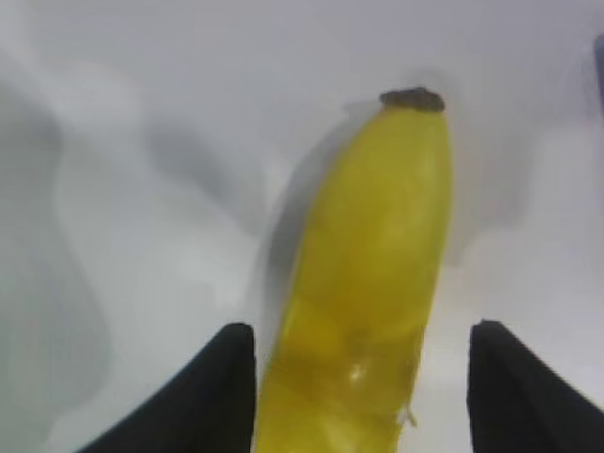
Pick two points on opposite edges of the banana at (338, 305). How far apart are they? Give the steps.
True size ≈ 3.1 cm
Opposite edges: (289, 297), (427, 322)
Size in pixels = √((427 − 289)² + (322 − 297)²) = 140 px
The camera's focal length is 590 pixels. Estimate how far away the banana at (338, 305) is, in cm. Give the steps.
Depth = focal length × true size ÷ size in pixels = 590 × 3.1 ÷ 140 = 13.1 cm
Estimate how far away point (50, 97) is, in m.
0.164
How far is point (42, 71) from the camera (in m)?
0.163
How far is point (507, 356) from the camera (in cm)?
10.0
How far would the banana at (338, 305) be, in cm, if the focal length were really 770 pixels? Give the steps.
Depth = focal length × true size ÷ size in pixels = 770 × 3.1 ÷ 140 = 17.1 cm
